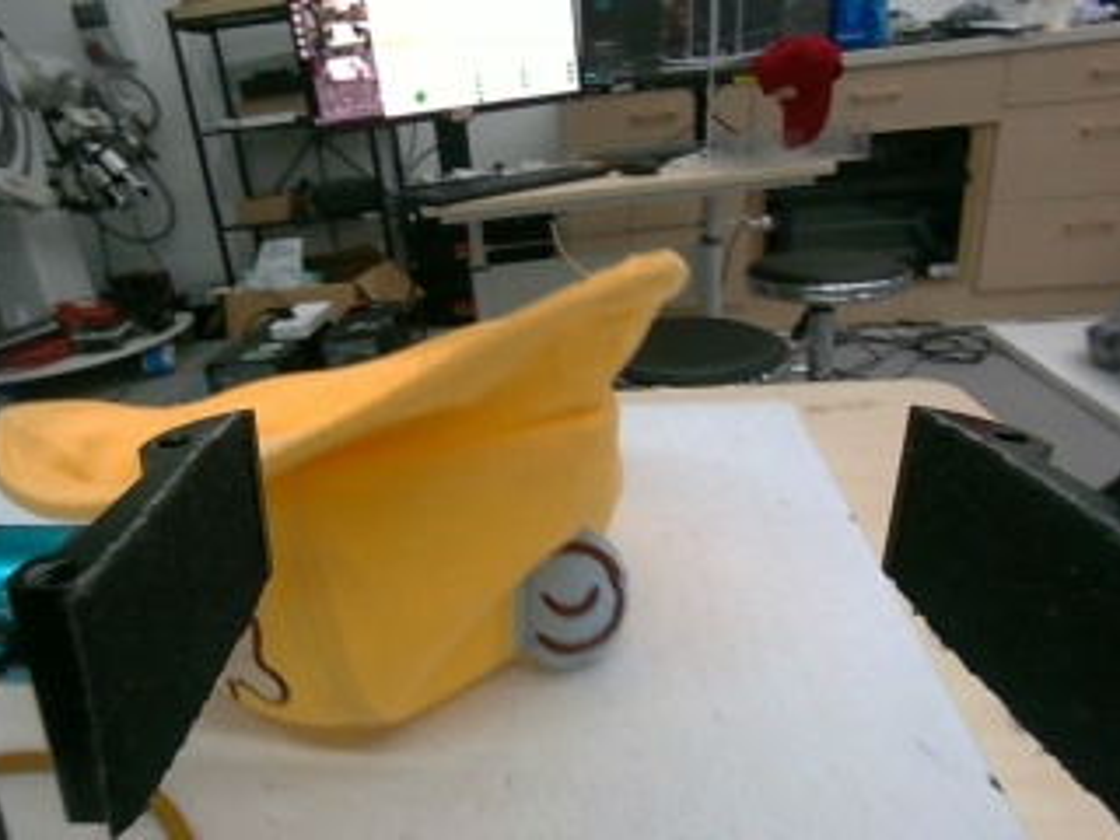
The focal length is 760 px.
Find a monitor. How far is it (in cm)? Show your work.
Pixel: (407, 61)
Edges: (302, 63), (575, 63)
Size in the image = 575 − 302 = 273 px
True size ≈ 60.2 cm
Distance = focal length × true size / size in the image = 760 × 60.2 / 273 = 167.6 cm
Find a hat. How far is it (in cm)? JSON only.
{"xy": [799, 68], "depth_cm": 140.6}
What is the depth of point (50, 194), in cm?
264.7
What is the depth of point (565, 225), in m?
2.466
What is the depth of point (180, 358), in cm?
304.5
